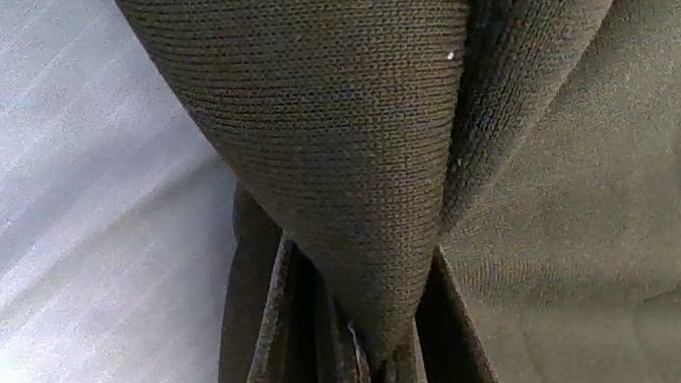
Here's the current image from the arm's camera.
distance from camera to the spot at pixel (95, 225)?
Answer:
Somewhere near 15.7 cm.
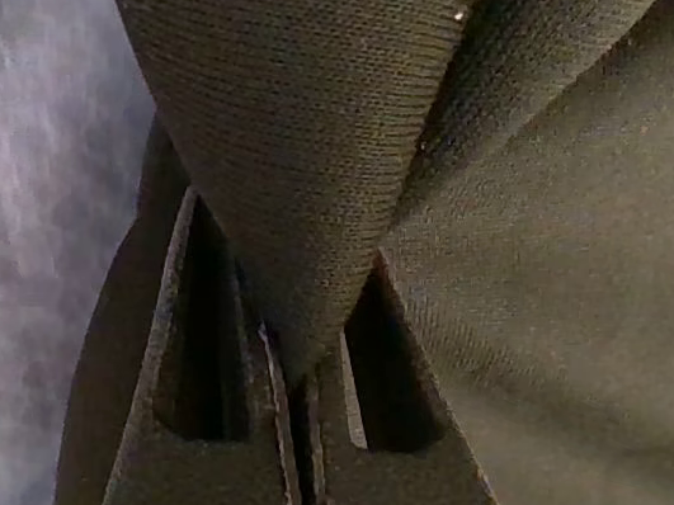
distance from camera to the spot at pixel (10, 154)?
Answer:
Somewhere near 14.2 cm.
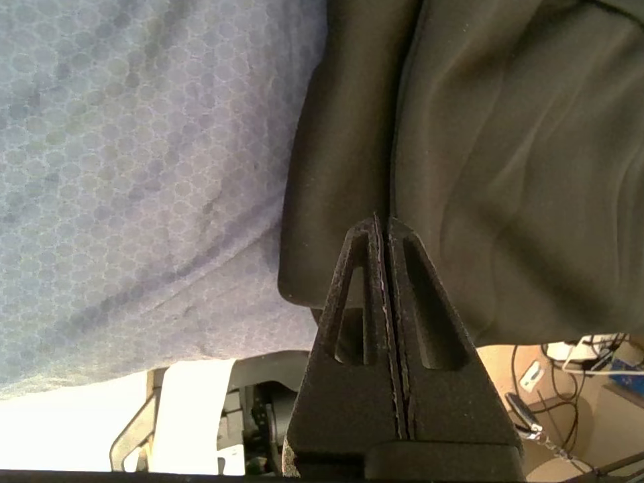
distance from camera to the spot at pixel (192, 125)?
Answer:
Somewhere near 19.1 cm.
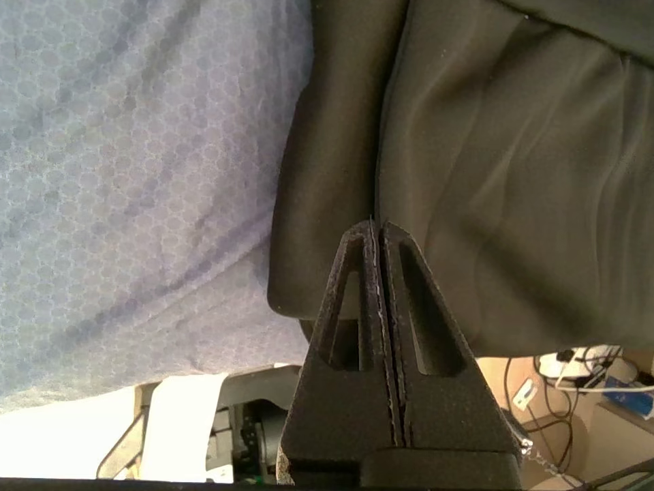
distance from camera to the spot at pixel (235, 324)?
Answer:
Somewhere near 25.0 cm.
